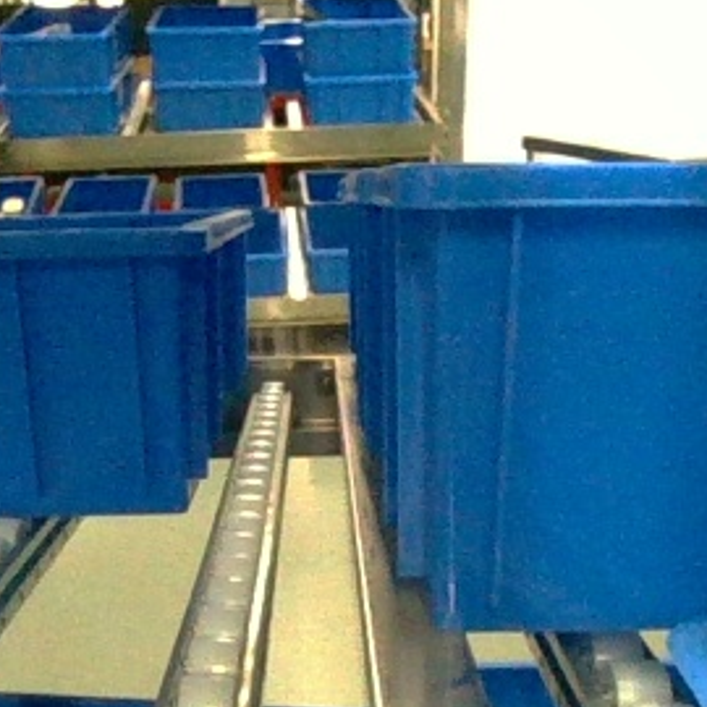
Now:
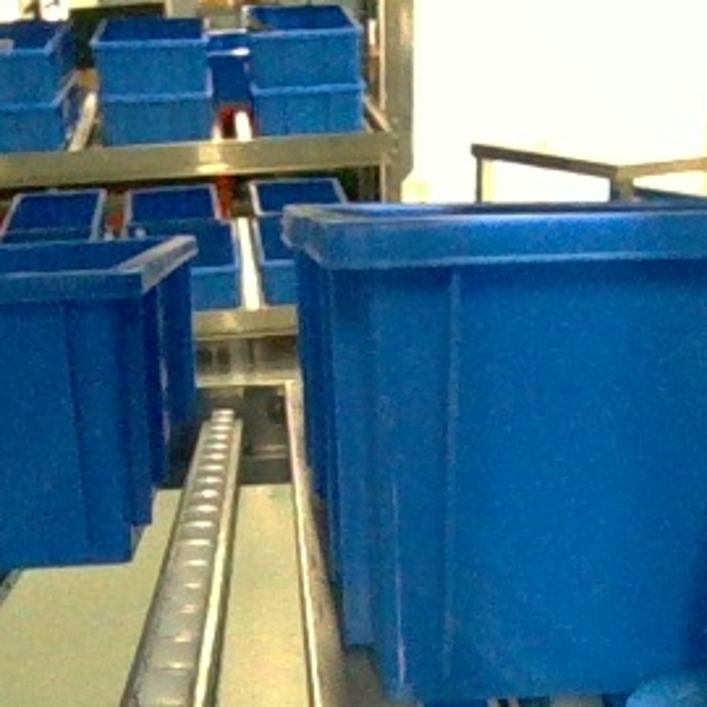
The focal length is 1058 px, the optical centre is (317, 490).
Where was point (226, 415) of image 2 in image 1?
[276, 386]
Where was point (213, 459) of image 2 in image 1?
[264, 425]
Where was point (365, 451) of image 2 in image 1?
[424, 389]
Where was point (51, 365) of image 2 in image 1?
[117, 318]
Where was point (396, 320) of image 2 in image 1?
[459, 261]
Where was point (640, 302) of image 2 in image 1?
[694, 250]
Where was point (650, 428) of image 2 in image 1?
[700, 373]
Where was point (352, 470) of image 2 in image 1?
[411, 408]
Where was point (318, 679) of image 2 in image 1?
[371, 610]
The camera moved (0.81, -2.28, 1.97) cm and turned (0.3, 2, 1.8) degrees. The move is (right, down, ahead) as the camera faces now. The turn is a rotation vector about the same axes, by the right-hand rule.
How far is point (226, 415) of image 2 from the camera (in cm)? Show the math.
In image 1: (276, 386)
Lens distortion: small
With the camera's turn undone = (276, 386) rotated by (-0.3, -2, -1.8) degrees = (236, 393)
Parallax in y = 393 - 415 = -22 px
Pixels from centre = 393 - 490 = -97 px
Depth = (focal length * move down - pixels from centre * move ahead) / parallax = (1058 * (-2.28) - (-97) * 1.97) / (-22) = (-2412.24 - (-191.09)) / (-22) = -2221.15 / (-22) = 101.0 cm
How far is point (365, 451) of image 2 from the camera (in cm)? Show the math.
In image 1: (424, 389)
Lens distortion: small
With the camera's turn undone = (424, 389) rotated by (-0.3, -2, -1.8) degrees = (384, 392)
Parallax in y = 392 - 451 = -59 px
Pixels from centre = 392 - 490 = -98 px
Depth = (focal length * move down - pixels from centre * move ahead) / parallax = (1058 * (-2.28) - (-98) * 1.97) / (-59) = (-2412.24 - (-193.06)) / (-59) = -2219.18 / (-59) = 37.6 cm
